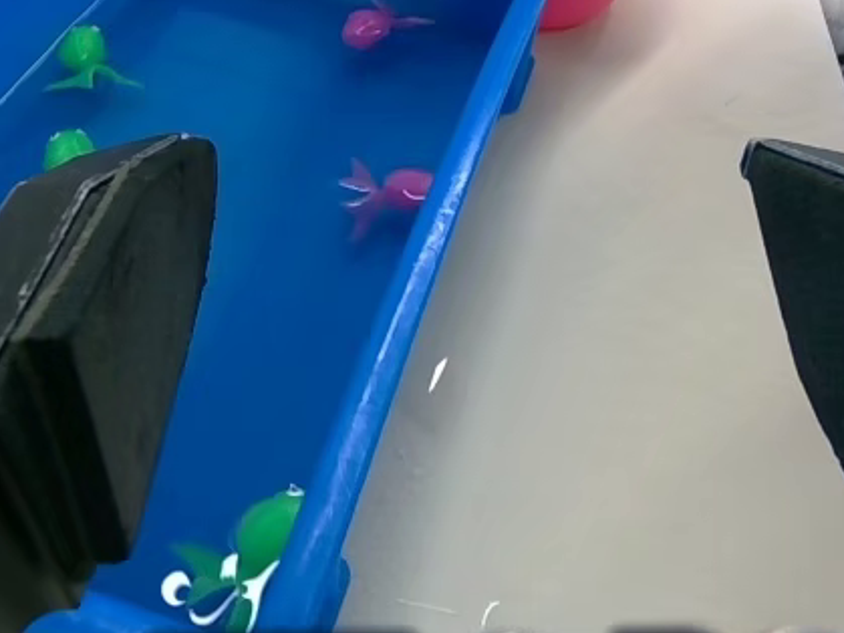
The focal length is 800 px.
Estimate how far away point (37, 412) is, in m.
0.060
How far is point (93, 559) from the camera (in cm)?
6.9
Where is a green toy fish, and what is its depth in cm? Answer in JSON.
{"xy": [83, 53], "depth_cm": 31.6}
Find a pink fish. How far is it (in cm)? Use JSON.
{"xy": [405, 186], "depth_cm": 29.7}
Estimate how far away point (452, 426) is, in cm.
26.3
